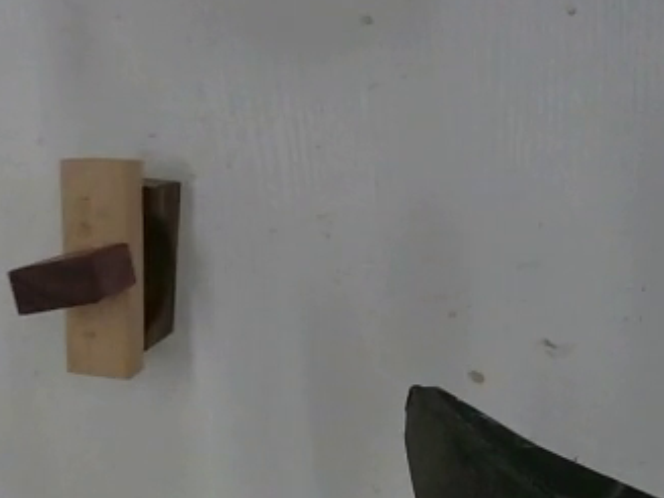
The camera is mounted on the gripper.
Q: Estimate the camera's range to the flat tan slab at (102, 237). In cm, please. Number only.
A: 25.8
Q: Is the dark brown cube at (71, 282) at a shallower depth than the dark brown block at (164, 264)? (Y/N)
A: Y
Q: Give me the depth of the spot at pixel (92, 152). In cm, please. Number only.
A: 30.0
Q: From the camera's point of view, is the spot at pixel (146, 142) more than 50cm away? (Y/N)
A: N
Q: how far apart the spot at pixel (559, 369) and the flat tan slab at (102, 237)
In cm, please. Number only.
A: 16.3
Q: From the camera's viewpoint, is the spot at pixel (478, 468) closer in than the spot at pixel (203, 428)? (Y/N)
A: Y
